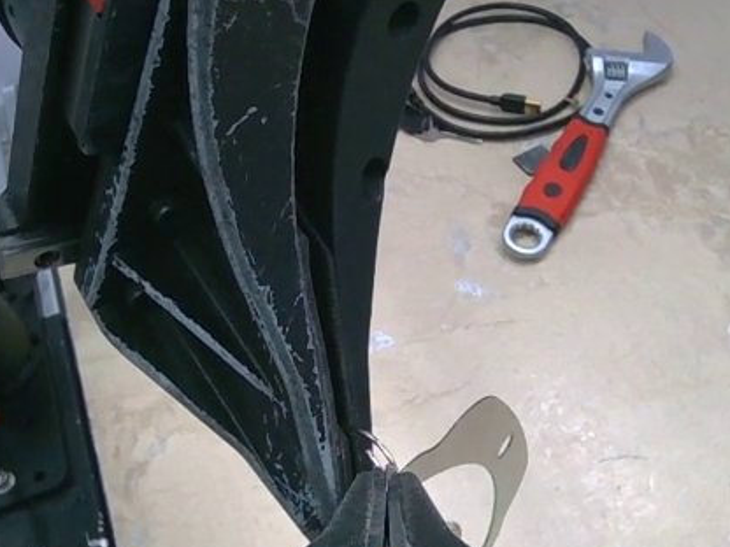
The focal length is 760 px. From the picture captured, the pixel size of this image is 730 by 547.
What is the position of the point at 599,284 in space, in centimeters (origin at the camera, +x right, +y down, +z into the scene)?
(15.1, 0.8, 48.4)

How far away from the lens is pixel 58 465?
431 millimetres

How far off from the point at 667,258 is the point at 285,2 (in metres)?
0.42

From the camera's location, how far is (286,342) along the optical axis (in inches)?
5.99

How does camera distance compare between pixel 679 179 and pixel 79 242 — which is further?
pixel 679 179

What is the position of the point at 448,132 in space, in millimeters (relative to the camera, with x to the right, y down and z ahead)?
(64, -107, 591)

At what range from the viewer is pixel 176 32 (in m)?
0.13

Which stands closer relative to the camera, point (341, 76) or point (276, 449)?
point (341, 76)

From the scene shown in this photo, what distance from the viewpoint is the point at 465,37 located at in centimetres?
66.8

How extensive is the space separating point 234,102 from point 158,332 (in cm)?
6.7

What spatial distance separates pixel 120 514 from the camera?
0.42m

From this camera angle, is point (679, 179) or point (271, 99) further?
point (679, 179)

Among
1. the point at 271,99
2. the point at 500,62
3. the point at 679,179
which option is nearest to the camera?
the point at 271,99

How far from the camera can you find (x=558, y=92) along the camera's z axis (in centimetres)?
60.9

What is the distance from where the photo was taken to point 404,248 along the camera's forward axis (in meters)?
0.52

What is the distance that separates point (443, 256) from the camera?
1.683ft

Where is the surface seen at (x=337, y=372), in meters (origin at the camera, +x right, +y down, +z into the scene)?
(-0.006, 0.021, 0.164)

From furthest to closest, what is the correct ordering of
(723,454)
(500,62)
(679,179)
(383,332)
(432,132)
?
(500,62)
(432,132)
(679,179)
(383,332)
(723,454)

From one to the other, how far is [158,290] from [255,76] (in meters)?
0.06

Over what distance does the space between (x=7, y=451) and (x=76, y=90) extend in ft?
1.18

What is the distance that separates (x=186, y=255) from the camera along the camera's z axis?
16.8cm

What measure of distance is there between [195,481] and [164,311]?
0.921 feet

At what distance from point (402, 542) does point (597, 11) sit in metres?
0.67
